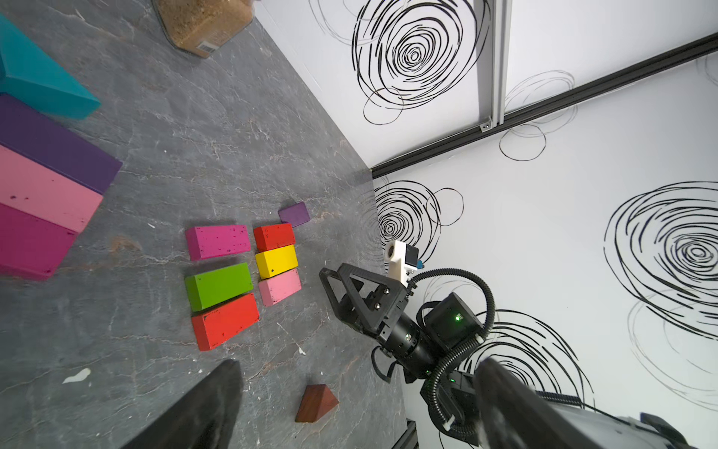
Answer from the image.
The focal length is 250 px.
What left-right shift would put the TCP in line with the teal triangle at pixel (61,88)?
(A) left: 18 cm
(B) right: 18 cm
A
So how far away from us is the teal triangle at pixel (61,88) in this picture?
(A) 16 cm
(B) 7 cm
A
Do we move right or left to line up with the green block at pixel (213,287)?
(A) left
(B) right
A
What distance separates the green block at pixel (213,287) from the camera?
(A) 13 cm
(B) 23 cm
(C) 8 cm
B
